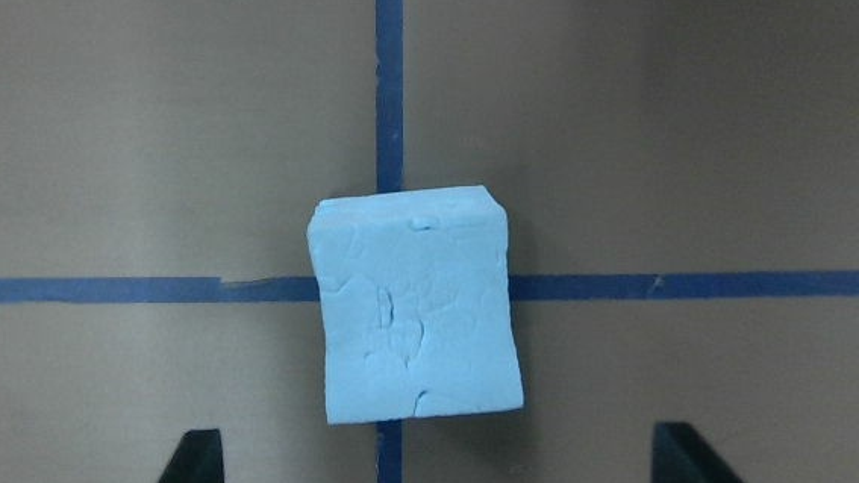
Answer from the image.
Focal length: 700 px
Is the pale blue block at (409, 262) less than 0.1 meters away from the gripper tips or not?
Yes.
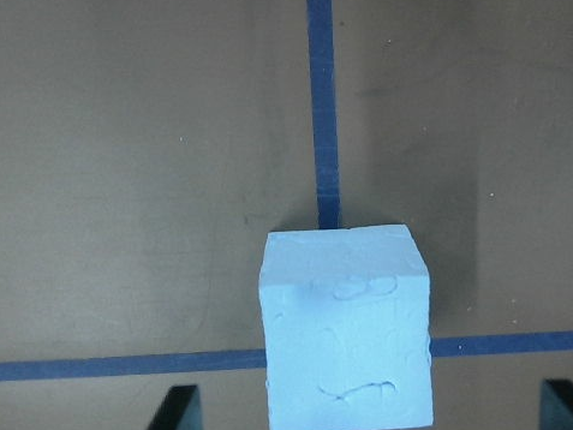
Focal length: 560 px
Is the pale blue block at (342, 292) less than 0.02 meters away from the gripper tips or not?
No.
